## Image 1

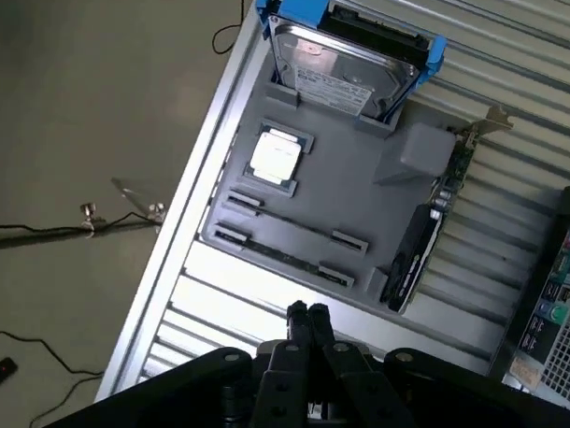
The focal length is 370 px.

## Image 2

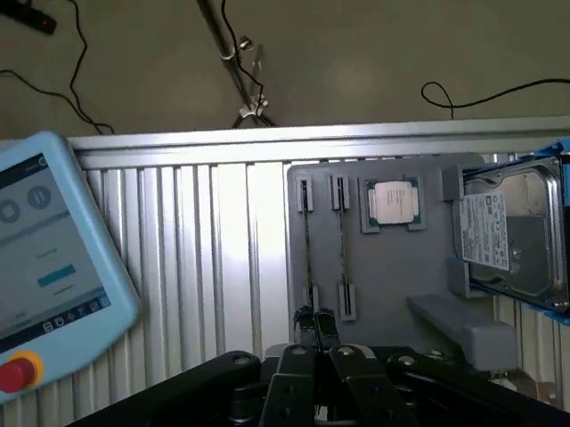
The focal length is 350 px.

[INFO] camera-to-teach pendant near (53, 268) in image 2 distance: 13.4 inches
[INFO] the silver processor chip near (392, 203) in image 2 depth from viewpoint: 13.7 inches
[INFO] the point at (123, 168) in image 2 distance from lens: 14.8 inches
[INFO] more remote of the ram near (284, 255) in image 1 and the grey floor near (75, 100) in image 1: The grey floor
